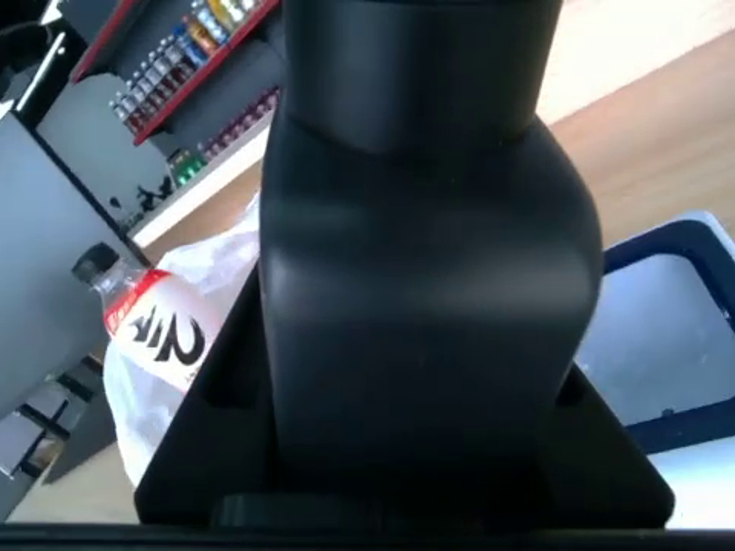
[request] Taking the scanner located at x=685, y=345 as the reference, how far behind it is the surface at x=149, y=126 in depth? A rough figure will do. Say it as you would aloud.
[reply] one hundred eighty-six centimetres
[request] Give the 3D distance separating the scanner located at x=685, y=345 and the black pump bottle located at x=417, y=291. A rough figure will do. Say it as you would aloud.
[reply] seventeen centimetres
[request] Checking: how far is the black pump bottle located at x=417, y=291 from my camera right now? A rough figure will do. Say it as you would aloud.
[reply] five centimetres
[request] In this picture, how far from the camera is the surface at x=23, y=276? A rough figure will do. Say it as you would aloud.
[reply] sixty-three centimetres
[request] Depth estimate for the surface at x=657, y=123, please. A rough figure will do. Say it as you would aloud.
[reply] thirty-nine centimetres
